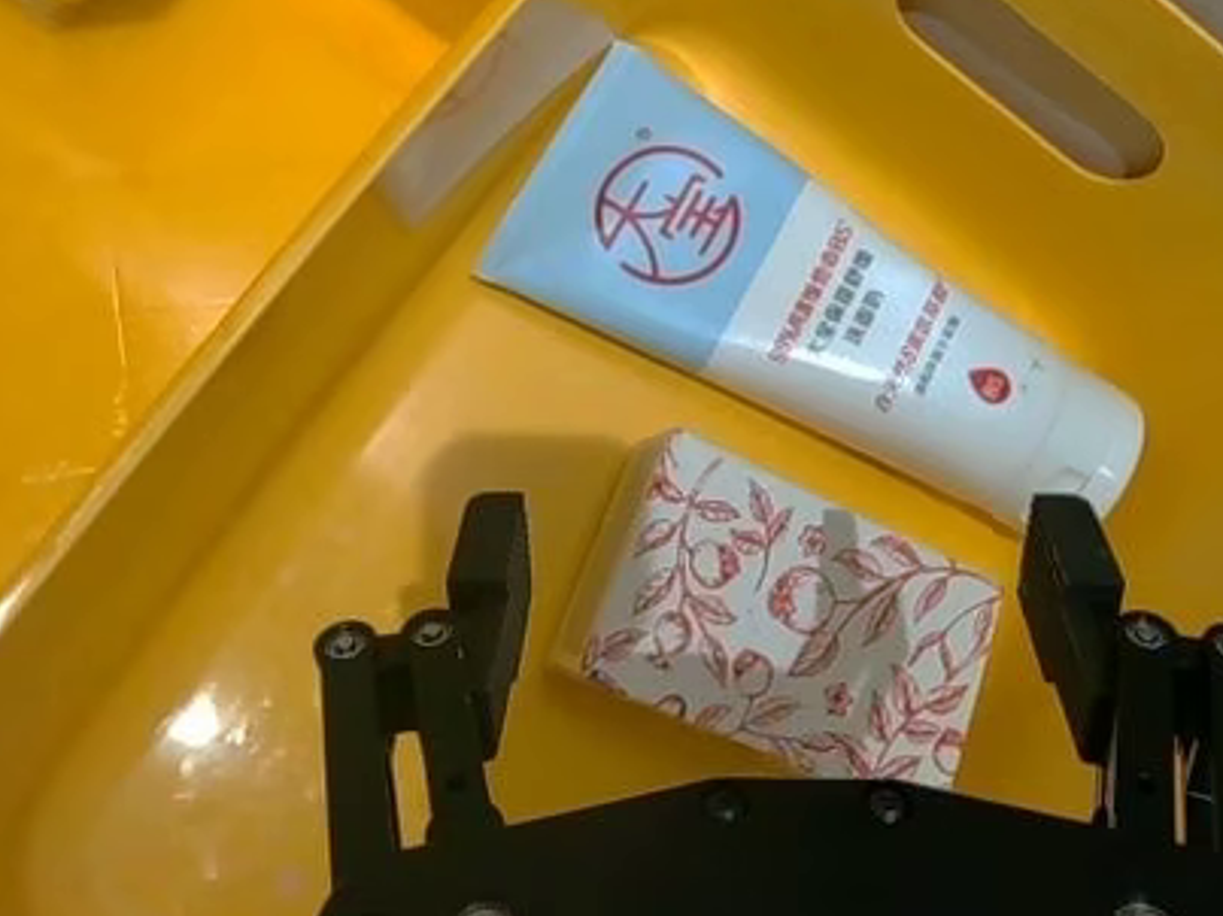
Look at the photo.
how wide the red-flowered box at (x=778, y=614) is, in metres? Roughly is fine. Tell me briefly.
The span of the red-flowered box at (x=778, y=614) from edge to edge is 0.06 metres.
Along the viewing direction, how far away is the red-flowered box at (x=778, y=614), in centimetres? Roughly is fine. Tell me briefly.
Measured from the camera, the red-flowered box at (x=778, y=614) is 28 centimetres away.
